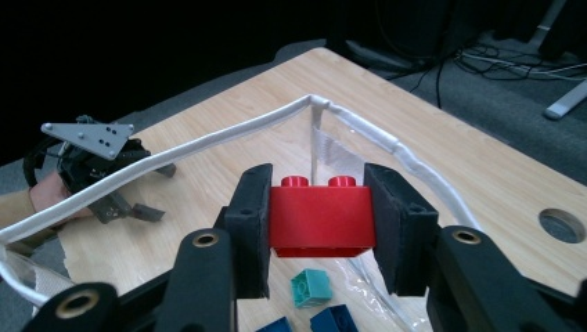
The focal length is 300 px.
<question>What would you say the width of the teal brick at (310, 288) is?</question>
<answer>Just about 0.045 m.</answer>
<question>What's the camera's distance to the red plastic two-stud building brick at (321, 220)?</question>
<answer>The camera is 0.092 m from the red plastic two-stud building brick at (321, 220).</answer>
